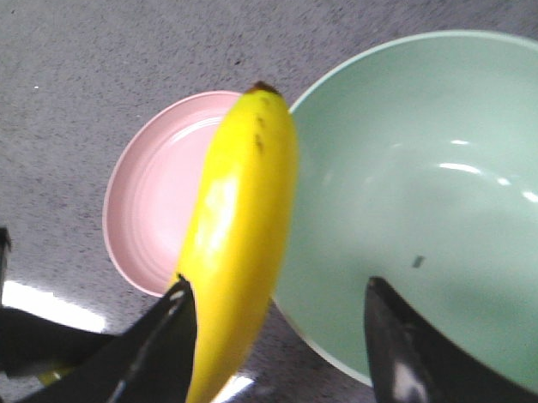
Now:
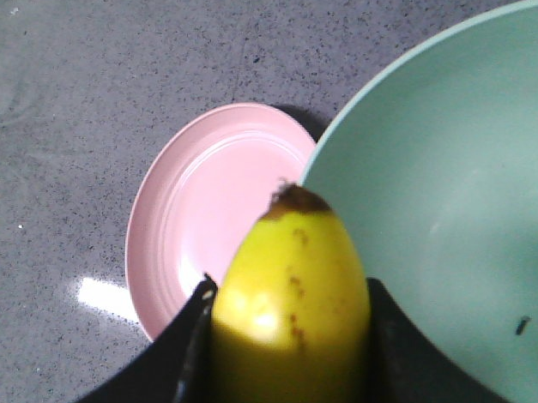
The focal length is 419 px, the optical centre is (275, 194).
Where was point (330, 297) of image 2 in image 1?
moved
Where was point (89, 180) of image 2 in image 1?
[68, 146]
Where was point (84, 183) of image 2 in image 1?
[62, 148]
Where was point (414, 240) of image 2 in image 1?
[346, 198]
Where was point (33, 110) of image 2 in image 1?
[14, 81]
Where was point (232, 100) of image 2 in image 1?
[214, 90]
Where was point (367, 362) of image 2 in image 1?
on the gripper
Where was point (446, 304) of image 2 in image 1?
[363, 244]
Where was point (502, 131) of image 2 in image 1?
[412, 125]
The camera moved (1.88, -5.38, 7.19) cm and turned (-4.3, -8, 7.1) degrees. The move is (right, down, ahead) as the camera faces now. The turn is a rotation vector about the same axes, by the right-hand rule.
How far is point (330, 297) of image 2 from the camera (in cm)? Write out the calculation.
In image 1: it moved, so can't triangulate
Depth: about 8.3 cm
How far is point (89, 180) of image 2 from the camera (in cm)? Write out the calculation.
In image 1: (68, 146)
Lens distortion: small
Corrected for the turn = (68, 146) rotated by (4.3, 8, -7.1) degrees = (129, 139)
Shift in y = 139 - 180 = -41 px
Pixels from centre = 139 - 194 = -55 px
Depth = (focal length * move down - pixels from centre * move ahead) / shift = (419 * (-5.38) - (-55) * 7.19) / (-41) = (-2254.22 - (-395.45)) / (-41) = -1858.77 / (-41) = 45.3 cm
